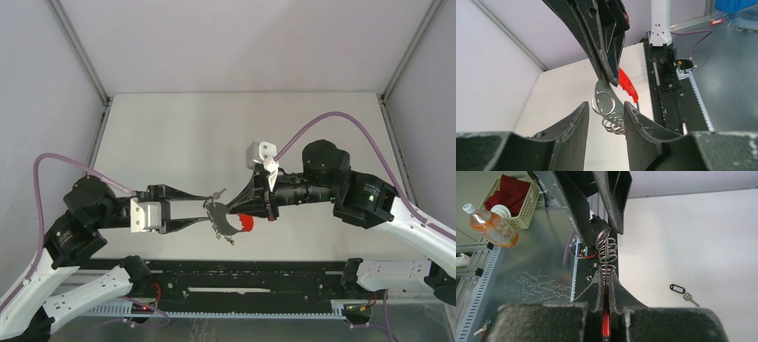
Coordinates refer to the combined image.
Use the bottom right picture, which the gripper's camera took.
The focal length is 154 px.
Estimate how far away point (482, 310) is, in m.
0.530
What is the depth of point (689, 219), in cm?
62.2
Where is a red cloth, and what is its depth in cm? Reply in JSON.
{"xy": [509, 196], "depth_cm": 71.9}
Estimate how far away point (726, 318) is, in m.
0.446
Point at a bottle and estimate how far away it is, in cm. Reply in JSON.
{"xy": [491, 224], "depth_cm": 52.9}
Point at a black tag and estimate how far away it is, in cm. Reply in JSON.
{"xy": [677, 288], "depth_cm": 49.9}
